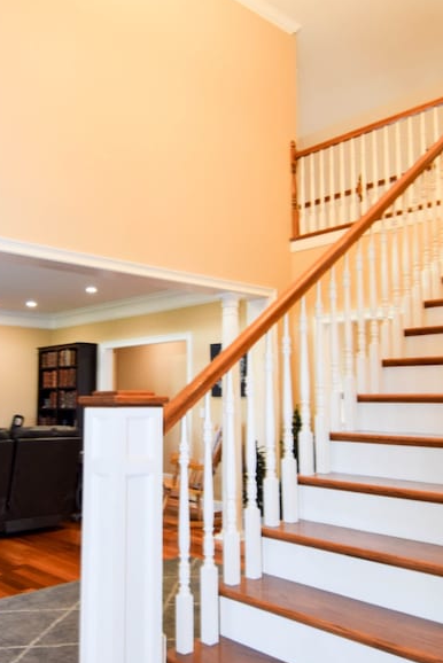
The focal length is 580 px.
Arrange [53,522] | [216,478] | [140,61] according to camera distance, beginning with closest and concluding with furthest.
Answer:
[140,61]
[53,522]
[216,478]

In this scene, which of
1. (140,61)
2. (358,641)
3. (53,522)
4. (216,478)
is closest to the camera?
(358,641)

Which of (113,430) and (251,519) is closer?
(113,430)

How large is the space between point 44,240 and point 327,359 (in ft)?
6.56

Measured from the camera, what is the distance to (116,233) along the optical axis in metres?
4.20

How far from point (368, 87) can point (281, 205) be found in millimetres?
2286

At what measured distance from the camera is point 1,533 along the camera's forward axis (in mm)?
5242

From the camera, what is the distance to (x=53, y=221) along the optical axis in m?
3.86

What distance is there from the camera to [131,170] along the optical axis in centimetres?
436

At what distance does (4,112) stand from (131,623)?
323 centimetres

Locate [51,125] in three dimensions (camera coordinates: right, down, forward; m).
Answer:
(-1.17, -1.41, 3.92)

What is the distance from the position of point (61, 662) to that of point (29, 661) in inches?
6.3

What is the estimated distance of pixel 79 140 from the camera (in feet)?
13.3

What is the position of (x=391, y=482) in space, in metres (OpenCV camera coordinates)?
(0.67, 0.60, 2.32)

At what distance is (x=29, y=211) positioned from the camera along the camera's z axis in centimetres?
375

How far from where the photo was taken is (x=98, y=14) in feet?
14.1

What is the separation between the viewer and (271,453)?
7.44ft

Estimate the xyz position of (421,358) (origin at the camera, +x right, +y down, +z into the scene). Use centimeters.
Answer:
(99, 14, 292)

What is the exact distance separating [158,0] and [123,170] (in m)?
1.59

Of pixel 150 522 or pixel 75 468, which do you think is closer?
pixel 150 522

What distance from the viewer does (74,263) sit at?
396 cm

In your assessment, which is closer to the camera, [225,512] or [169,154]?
[225,512]

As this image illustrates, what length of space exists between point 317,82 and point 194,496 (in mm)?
4916
